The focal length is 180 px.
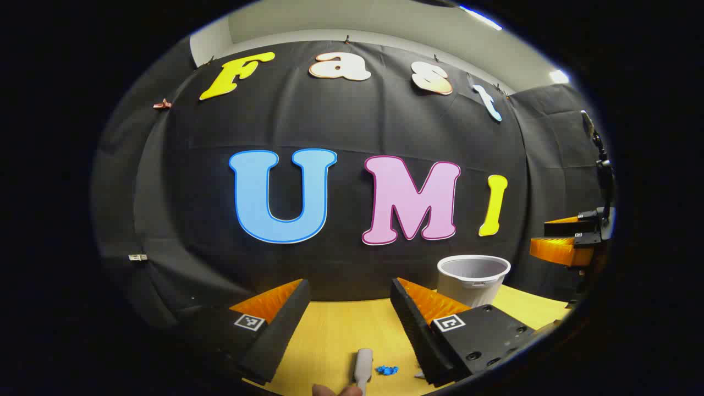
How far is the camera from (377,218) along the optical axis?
0.528 meters

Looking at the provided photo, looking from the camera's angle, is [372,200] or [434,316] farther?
[372,200]

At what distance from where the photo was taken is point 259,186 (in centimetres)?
45.2

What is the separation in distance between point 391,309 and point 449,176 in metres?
0.605

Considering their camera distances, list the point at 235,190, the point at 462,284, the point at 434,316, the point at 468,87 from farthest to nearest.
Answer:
the point at 468,87 > the point at 235,190 > the point at 462,284 > the point at 434,316

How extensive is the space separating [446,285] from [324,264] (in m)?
0.372

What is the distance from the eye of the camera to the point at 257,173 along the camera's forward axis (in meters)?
0.448

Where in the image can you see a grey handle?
[363, 368]

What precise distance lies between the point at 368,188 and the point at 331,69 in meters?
0.585

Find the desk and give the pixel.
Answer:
(330,335)

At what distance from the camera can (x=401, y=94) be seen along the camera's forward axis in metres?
0.557

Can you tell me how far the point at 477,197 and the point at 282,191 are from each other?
2.362 ft

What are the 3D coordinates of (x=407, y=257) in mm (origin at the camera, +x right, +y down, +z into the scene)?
(197, 222, 562)

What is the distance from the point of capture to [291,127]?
0.472 metres

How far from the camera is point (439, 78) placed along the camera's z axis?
1.980 ft

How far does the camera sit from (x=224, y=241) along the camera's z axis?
45.1 centimetres

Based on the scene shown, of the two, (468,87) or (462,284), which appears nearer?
(462,284)

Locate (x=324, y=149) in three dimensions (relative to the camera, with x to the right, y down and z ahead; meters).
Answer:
(-0.077, -0.171, 0.488)

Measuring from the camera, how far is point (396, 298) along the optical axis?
12.0 cm
